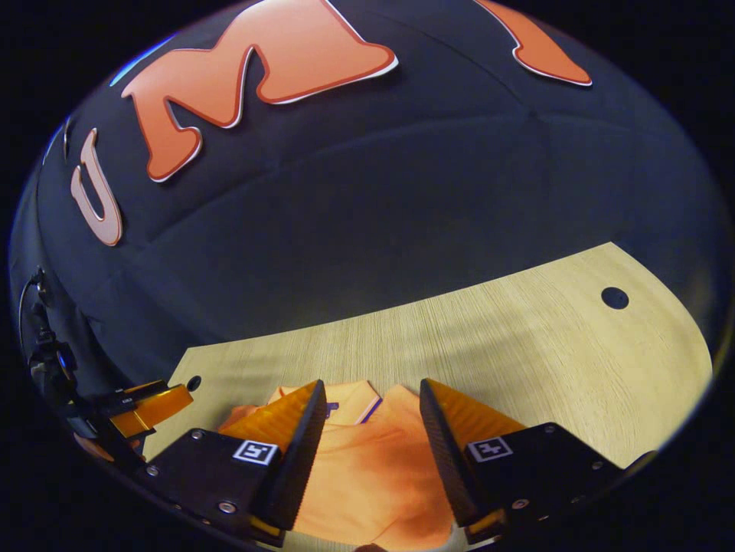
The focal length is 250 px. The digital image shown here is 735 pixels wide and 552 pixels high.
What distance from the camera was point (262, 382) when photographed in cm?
35.0

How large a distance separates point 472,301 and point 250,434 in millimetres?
350

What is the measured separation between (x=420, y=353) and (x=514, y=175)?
29.0 cm

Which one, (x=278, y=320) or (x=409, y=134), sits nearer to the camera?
(x=409, y=134)

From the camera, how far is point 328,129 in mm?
214

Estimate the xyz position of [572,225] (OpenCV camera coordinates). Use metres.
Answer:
(0.324, -0.095, 0.278)

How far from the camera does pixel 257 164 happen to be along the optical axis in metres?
0.238

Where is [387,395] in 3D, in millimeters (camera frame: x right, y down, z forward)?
(25, 166, 266)

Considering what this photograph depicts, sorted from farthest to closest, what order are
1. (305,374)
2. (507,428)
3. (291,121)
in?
(305,374)
(291,121)
(507,428)

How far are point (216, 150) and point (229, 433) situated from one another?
315mm

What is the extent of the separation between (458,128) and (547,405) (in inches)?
13.83

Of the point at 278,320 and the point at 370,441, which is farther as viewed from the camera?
the point at 278,320

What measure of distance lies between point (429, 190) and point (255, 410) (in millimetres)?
425

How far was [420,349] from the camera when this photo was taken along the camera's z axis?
31.3cm

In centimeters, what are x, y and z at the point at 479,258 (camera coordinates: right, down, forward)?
(16.5, -3.0, 33.5)

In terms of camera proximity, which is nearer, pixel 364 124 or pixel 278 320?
pixel 364 124

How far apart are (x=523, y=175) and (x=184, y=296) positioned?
62.6cm

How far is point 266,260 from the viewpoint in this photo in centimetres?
33.9

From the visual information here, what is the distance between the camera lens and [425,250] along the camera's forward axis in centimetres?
32.6

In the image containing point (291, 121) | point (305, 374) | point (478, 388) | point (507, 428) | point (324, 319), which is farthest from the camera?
point (324, 319)

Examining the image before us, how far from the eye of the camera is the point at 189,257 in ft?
1.090

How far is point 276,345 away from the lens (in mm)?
427

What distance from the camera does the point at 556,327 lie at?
0.247 m
